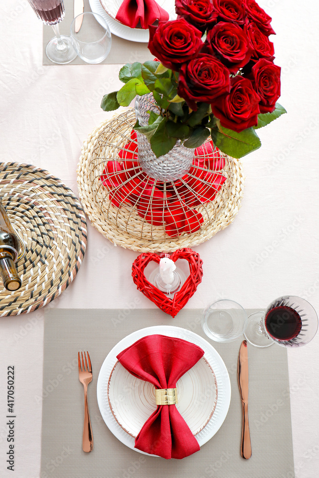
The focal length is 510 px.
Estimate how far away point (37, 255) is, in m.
1.041
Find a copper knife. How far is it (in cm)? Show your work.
Pixel: (244, 399)
Edge pixels: (242, 341), (246, 459)
Span in the image = √((246 − 242)² + (459 − 341)²) = 118 px
Physical span ≈ 23.2 cm
Depth = focal length × physical span / span in the image = 510 × 23.2 / 118 = 100.3 cm
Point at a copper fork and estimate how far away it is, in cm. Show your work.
Pixel: (86, 380)
Edge pixels: (82, 352), (88, 451)
Span in the image = √((88 − 82)² + (451 − 352)²) = 99 px
Physical span ≈ 19.3 cm
Depth = focal length × physical span / span in the image = 510 × 19.3 / 99 = 99.4 cm
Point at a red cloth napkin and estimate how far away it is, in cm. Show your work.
Pixel: (163, 374)
Edge pixels: (157, 334), (169, 459)
Span in the image = √((169 − 157)² + (459 − 334)²) = 126 px
Physical span ≈ 23.8 cm
Depth = focal length × physical span / span in the image = 510 × 23.8 / 126 = 96.3 cm
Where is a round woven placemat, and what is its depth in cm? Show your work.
Pixel: (129, 219)
Edge pixels: (77, 168), (226, 226)
Span in the image = √((226 − 77)² + (226 − 168)²) = 160 px
Physical span ≈ 33.3 cm
Depth = focal length × physical span / span in the image = 510 × 33.3 / 160 = 106.1 cm
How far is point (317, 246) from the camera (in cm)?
109.8
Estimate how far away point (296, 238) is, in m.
1.101
